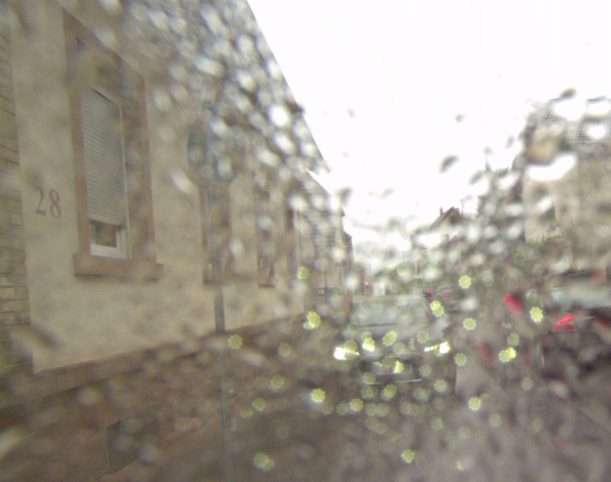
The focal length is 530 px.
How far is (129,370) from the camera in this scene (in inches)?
212

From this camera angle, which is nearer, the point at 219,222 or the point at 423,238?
the point at 219,222

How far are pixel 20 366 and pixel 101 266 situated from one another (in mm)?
1728

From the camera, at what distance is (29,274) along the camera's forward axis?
441cm

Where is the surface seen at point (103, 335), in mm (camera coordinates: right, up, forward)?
(-1567, -825, 5203)

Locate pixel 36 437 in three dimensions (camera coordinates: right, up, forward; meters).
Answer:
(-1.67, -1.33, 4.17)

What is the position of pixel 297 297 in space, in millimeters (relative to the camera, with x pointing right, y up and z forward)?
(-21, -1427, 14064)

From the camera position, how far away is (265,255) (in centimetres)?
1143

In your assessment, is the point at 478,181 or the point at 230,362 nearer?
the point at 230,362

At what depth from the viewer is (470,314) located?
25.6 metres

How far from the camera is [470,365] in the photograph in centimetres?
1047

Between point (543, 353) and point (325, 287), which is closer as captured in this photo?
point (543, 353)

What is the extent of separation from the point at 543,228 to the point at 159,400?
21.5 metres

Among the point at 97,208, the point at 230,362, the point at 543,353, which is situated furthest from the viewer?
the point at 230,362

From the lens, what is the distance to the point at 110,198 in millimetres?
5933

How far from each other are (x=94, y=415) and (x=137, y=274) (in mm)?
1512

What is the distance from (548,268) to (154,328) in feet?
62.9

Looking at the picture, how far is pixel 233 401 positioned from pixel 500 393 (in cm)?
387

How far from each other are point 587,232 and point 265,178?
13.1 meters

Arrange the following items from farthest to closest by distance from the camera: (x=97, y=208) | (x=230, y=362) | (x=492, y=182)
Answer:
(x=492, y=182)
(x=230, y=362)
(x=97, y=208)

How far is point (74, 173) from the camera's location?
516 centimetres

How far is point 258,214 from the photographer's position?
11488mm

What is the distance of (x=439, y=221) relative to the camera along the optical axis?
2911 inches
